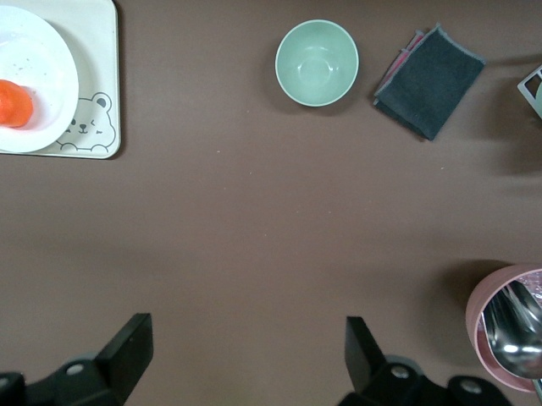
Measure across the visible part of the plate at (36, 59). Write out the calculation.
Real size ≈ 21.6 cm
Opposite edges: (39, 17), (39, 149)
Size in pixels = 149 − 17 = 132 px
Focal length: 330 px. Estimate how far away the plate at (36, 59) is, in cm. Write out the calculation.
Distance = focal length × real size ÷ size in pixels = 330 × 21.6 ÷ 132 = 54.0 cm
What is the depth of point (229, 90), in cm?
54.1
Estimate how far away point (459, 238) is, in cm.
55.4
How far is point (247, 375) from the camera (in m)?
0.625
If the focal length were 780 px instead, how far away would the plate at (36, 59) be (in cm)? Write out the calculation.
Distance = focal length × real size ÷ size in pixels = 780 × 21.6 ÷ 132 = 127.6 cm
